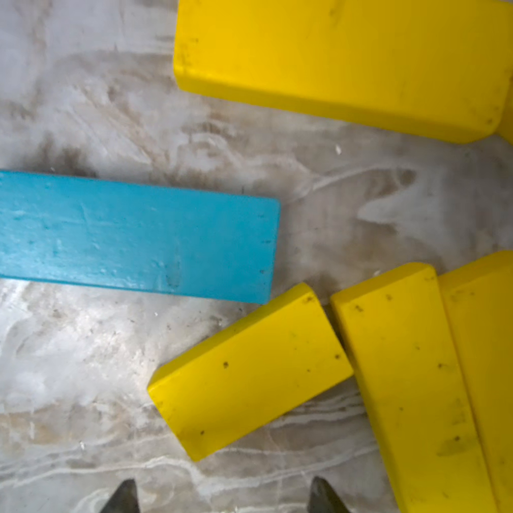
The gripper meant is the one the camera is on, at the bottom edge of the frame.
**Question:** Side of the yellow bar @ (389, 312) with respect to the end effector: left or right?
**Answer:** right

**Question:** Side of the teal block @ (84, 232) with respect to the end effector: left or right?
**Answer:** left

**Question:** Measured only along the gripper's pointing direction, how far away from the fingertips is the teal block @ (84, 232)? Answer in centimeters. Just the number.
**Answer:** 3.4

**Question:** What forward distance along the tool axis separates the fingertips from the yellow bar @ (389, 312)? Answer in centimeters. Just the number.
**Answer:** 3.0

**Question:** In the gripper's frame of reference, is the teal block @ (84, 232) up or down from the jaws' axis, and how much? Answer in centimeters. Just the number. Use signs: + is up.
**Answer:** 6.1

